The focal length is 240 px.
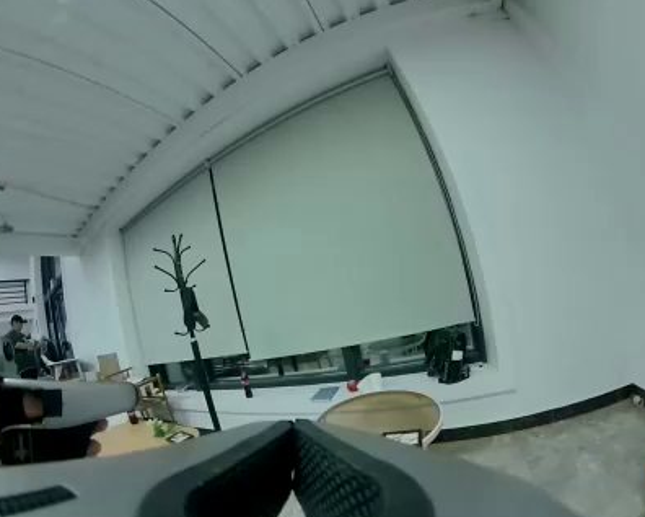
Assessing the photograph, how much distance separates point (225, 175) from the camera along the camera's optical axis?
7.009 ft

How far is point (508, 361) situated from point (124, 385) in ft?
5.309

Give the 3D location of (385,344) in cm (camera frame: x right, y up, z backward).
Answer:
(54.5, -72.0, -199.0)

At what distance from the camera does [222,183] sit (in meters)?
2.143

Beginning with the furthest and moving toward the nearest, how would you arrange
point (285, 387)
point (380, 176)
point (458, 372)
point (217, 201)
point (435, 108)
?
1. point (217, 201)
2. point (285, 387)
3. point (380, 176)
4. point (435, 108)
5. point (458, 372)

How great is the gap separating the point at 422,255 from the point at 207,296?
182.9 centimetres

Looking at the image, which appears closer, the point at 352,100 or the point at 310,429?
the point at 310,429

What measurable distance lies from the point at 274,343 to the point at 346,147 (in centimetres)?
158.6

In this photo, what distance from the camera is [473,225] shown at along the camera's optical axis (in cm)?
127.4

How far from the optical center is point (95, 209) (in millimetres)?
2582

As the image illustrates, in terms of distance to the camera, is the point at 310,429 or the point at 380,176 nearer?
the point at 310,429

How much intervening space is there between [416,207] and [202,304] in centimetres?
196.4

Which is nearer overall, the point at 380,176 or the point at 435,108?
the point at 435,108

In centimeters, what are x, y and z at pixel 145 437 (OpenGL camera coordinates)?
(-113.2, -111.5, -108.1)

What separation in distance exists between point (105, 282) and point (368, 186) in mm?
3388

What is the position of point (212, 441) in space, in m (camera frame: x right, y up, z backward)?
(-0.037, -0.061, -0.064)

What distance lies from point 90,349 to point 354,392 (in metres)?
4.180

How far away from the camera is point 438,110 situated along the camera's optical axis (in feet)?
4.529

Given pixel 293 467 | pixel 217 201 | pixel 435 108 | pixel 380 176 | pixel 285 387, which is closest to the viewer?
pixel 293 467

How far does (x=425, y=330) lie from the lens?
4.986 ft

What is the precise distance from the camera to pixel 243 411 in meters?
1.654

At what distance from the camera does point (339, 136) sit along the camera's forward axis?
71.35 inches

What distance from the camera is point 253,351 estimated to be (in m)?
1.911
